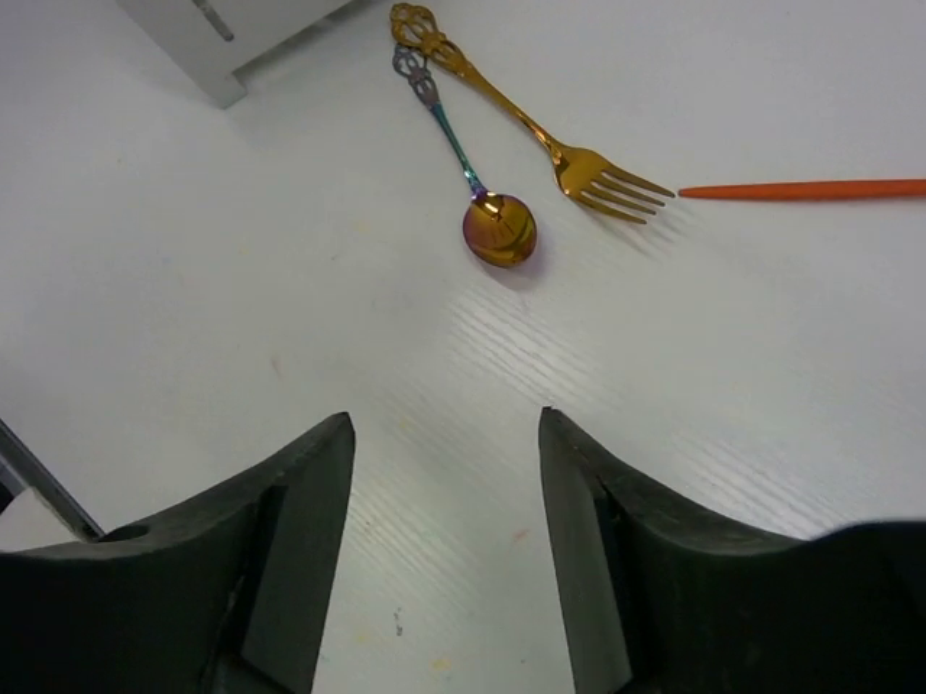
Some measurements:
If we want the gripper farther from the orange stick near column 815, row 188, do we nudge it right or left?
=> left
Moving the orange stick near column 815, row 188 toward the gold utensil near column 589, row 180: is that a move to the left or to the right in this view?
=> left
Is the spoon near column 499, row 227 past the 10 inches mark from the gripper's fingertips when measured in a straight line? Reply YES or NO.
=> NO
Would the fingertips end up beyond the gold utensil near column 589, row 180 if the gripper moved forward exactly 3 inches? Reply YES or NO.
=> NO
